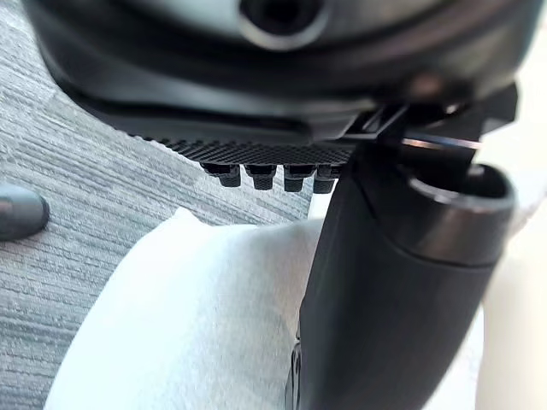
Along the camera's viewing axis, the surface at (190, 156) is 87 mm out.
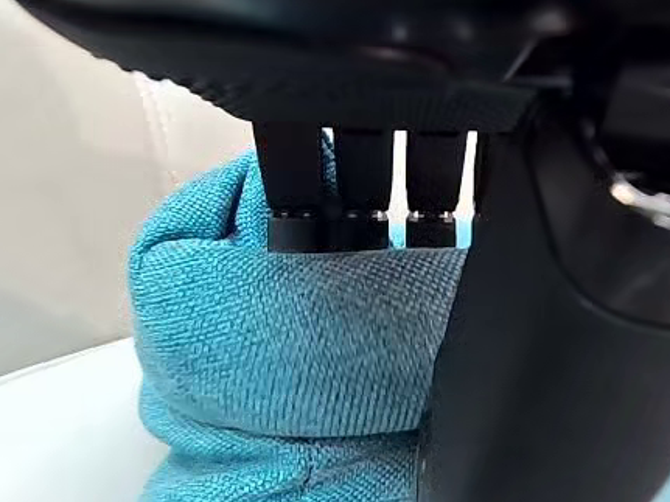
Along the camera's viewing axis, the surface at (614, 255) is 39 mm out.
